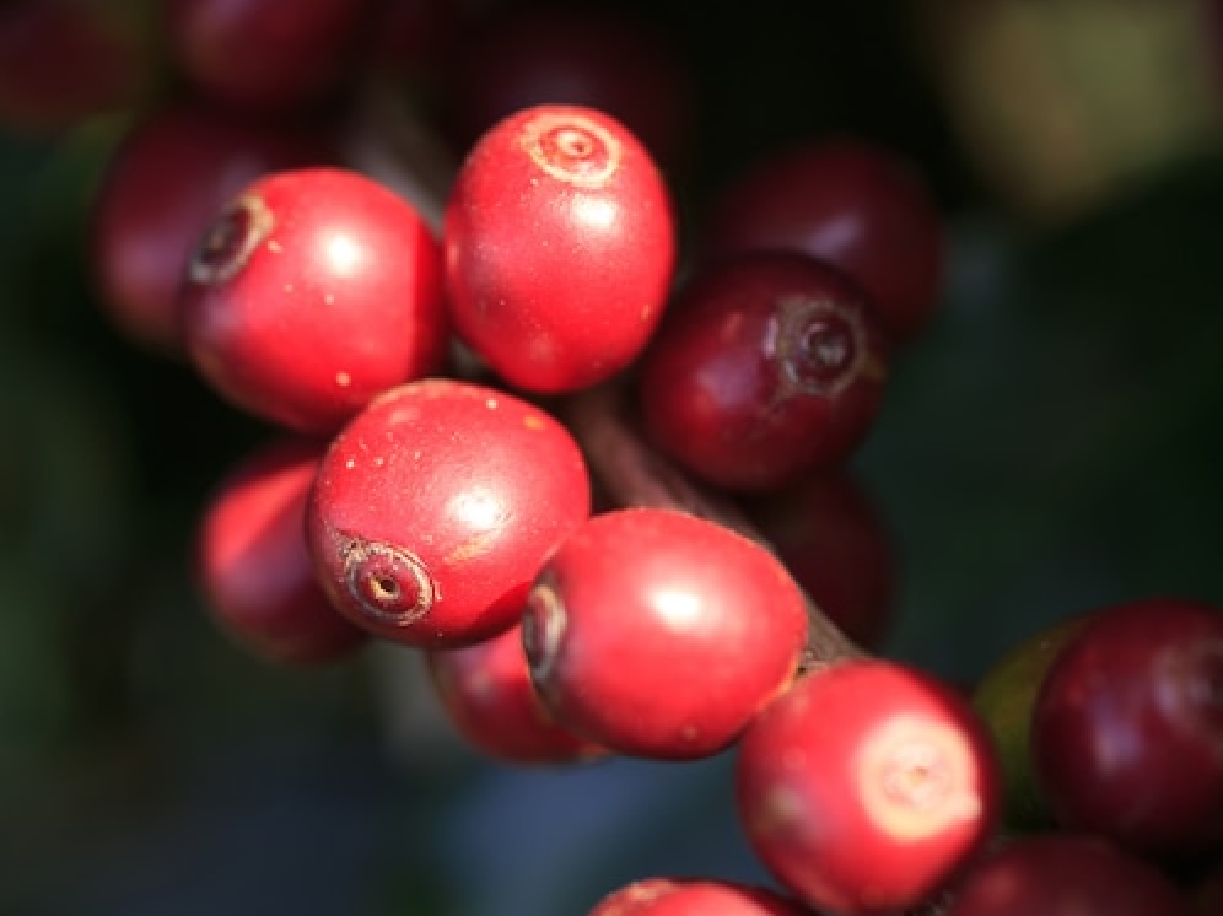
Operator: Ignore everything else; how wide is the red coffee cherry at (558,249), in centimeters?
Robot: 1.2 cm.
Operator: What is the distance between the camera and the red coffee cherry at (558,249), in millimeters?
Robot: 158 mm.
